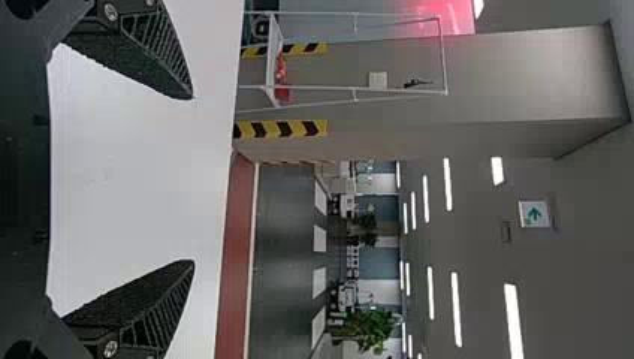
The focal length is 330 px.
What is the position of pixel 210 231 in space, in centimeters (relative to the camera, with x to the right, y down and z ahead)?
(-19.2, 9.1, 55.7)

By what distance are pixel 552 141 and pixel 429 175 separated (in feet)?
19.01

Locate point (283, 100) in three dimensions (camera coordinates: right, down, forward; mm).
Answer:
(-270, -541, 2277)

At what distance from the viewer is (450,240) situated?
6319 millimetres

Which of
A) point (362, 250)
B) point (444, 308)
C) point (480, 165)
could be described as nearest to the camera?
point (480, 165)

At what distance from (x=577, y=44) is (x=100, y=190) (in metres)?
2.80

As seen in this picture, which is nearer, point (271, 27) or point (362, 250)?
point (271, 27)

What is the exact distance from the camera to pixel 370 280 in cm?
1315.8

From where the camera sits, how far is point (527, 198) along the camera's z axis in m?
3.28

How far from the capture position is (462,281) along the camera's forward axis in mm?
5587

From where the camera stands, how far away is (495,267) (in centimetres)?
412.3

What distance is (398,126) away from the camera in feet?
7.24

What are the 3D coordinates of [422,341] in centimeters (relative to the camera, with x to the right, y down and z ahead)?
(293.0, 477.2, 940.1)

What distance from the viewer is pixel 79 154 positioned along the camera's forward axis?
30.7 centimetres

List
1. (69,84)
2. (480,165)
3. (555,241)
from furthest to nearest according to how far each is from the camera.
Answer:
(480,165)
(555,241)
(69,84)

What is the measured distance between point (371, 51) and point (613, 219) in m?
1.99

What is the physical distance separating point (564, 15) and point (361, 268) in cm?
1178.4

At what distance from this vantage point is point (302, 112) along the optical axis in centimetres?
231.8

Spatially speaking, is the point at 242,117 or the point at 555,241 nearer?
the point at 242,117

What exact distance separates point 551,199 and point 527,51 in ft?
4.54

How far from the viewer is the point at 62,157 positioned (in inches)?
11.38

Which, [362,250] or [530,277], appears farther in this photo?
[362,250]

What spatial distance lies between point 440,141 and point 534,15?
74.34 inches
